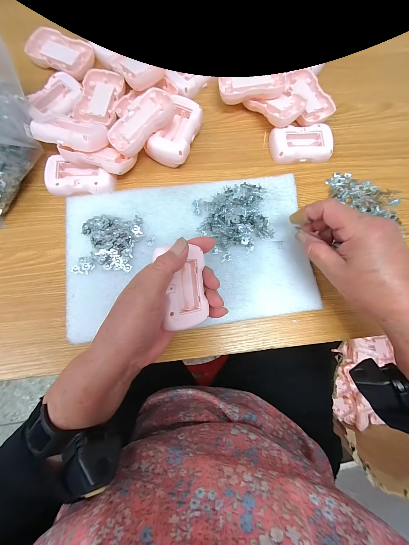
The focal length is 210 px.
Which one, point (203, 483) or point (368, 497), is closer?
point (203, 483)

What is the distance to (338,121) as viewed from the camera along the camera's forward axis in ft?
1.071

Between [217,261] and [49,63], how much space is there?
14.92 inches

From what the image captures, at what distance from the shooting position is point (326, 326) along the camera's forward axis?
0.272 meters

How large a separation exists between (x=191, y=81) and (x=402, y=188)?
344 mm

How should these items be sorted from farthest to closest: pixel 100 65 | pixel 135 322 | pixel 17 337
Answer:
pixel 100 65
pixel 17 337
pixel 135 322

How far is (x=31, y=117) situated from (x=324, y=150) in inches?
15.75

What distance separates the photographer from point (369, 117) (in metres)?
0.329

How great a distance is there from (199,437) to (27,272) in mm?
301

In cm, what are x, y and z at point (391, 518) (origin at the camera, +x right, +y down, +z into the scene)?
(62.1, 81.6, 70.5)

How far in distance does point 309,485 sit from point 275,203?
301 mm

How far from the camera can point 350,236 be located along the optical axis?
0.636 ft

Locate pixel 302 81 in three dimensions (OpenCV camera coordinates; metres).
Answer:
(0.149, -0.289, 0.322)

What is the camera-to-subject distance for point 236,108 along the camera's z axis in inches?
12.67

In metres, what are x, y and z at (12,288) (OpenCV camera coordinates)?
(-0.248, 0.021, 0.275)

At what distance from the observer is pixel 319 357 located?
40.9cm

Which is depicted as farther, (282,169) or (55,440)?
(282,169)

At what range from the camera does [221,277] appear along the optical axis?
269mm

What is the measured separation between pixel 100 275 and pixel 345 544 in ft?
1.054

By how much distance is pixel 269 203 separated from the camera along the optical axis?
0.944 ft

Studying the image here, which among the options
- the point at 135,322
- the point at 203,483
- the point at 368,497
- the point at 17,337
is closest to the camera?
the point at 135,322

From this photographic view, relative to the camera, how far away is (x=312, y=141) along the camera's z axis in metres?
0.309

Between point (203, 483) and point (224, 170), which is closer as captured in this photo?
point (203, 483)
